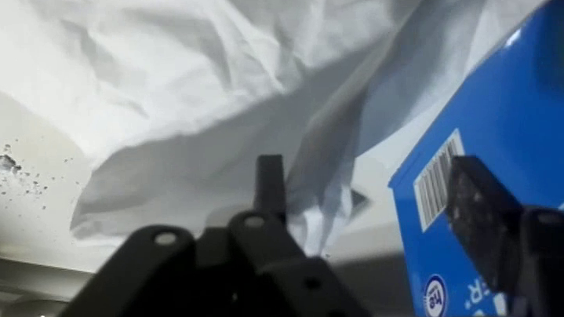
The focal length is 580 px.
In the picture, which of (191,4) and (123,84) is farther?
(123,84)

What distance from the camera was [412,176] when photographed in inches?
10.90

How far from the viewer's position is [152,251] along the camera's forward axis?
0.366ft

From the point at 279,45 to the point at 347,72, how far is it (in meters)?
0.027

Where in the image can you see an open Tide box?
[545,130]

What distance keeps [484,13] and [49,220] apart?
25.5 cm

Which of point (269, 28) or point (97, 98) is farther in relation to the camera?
point (97, 98)

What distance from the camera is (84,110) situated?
9.60 inches

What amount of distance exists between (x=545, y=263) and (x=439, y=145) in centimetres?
15.6

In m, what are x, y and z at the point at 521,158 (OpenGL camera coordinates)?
(0.082, 0.000, -0.201)

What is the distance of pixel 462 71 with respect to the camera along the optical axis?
22.3cm

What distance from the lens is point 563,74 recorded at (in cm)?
18.7

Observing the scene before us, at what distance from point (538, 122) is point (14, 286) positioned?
329mm

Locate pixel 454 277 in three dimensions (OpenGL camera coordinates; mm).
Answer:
(67, -46, -229)

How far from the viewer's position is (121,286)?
0.101 metres

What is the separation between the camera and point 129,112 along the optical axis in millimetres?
239

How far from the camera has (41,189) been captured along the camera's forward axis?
30.4 cm

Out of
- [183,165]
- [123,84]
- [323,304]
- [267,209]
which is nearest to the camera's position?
[323,304]
